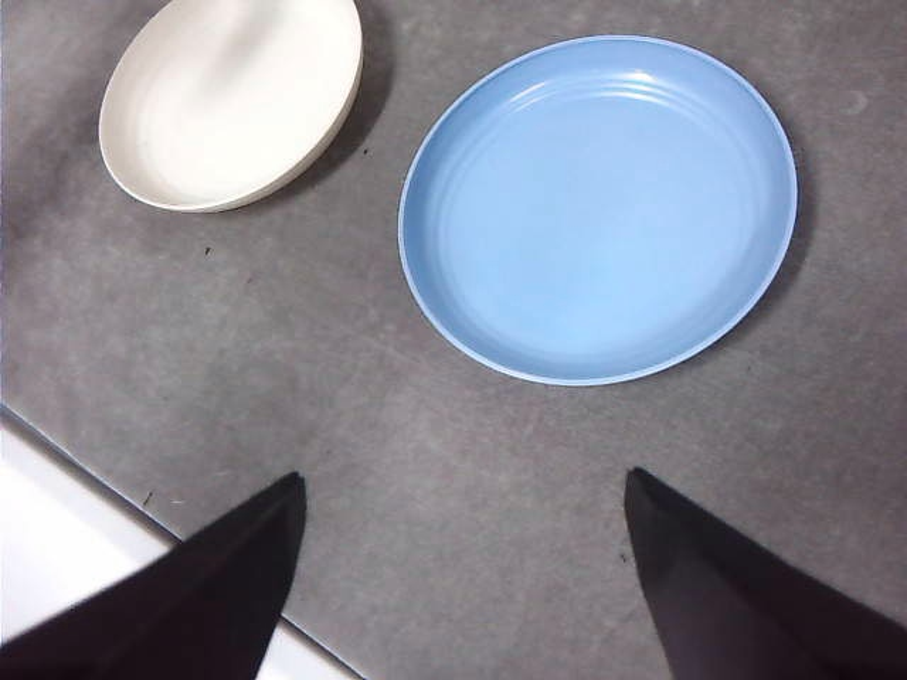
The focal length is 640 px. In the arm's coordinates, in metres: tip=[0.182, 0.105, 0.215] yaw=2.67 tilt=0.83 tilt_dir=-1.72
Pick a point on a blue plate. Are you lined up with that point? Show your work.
Blue plate: at (598, 204)
Spot straight below the gripper: (600, 564)
Error right in the picture ≈ 0.015 m
Error up in the picture ≈ 0.185 m
Picture right, in the arm's axes = (cos(yaw), sin(yaw)) = (cos(2.67), sin(2.67)) = (-0.891, 0.454)
Picture up, in the arm's axes = (-sin(yaw), cos(yaw)) = (-0.454, -0.891)
Move = error right · picture right + error up · picture up = 0.015 · (-0.891, 0.454) + 0.185 · (-0.454, -0.891) = (-0.097, -0.158) m
Goal = tip + move = (0.182, 0.105) + (-0.097, -0.158) = (0.085, -0.053) m
Length of the move = √((-0.097)² + (-0.158)²) = 0.185 m
Lined up (within 0.02 m)? 0.185 ≥ 0.02, so no
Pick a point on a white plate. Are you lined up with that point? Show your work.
White plate: at (234, 95)
Spot straight below the gripper: (600, 564)
Error right in the picture ≈ -0.222 m
Error up in the picture ≈ 0.307 m
Picture right, in the arm's axes = (cos(yaw), sin(yaw)) = (cos(2.67), sin(2.67)) = (-0.891, 0.454)
Picture up, in the arm's axes = (-sin(yaw), cos(yaw)) = (-0.454, -0.891)
Move = error right · picture right + error up · picture up = -0.222 · (-0.891, 0.454) + 0.307 · (-0.454, -0.891) = (0.058, -0.374) m
Goal = tip + move = (0.182, 0.105) + (0.058, -0.374) = (0.240, -0.269) m
Length of the move = √(0.058² + (-0.374)²) = 0.378 m
Lined up (within 0.02 m)? 0.378 ≥ 0.02, so no
